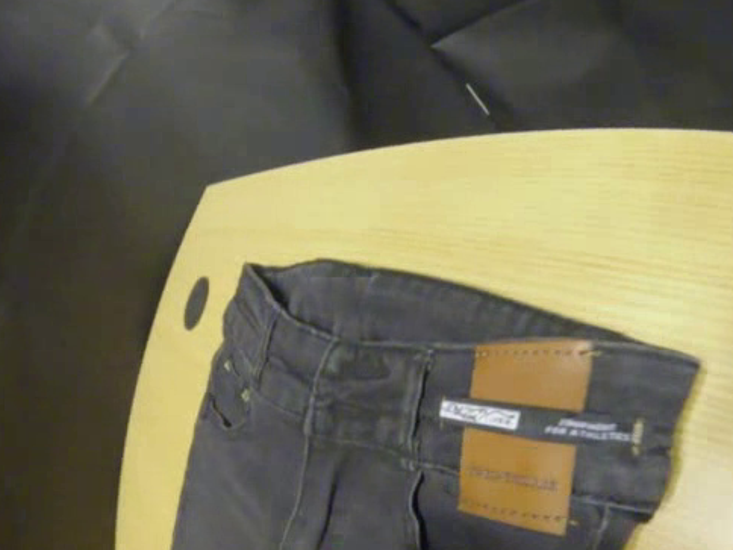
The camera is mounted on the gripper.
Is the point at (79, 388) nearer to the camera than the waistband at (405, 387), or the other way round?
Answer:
The waistband at (405, 387), it seems.
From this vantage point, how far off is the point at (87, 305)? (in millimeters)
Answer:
507 mm.
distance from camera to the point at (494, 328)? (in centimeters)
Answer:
I'd say 18.7 cm.
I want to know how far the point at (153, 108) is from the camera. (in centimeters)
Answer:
About 53.2 cm from the camera.
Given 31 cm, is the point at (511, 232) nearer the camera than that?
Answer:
yes
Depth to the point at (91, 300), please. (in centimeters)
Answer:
That's 51.1 cm.
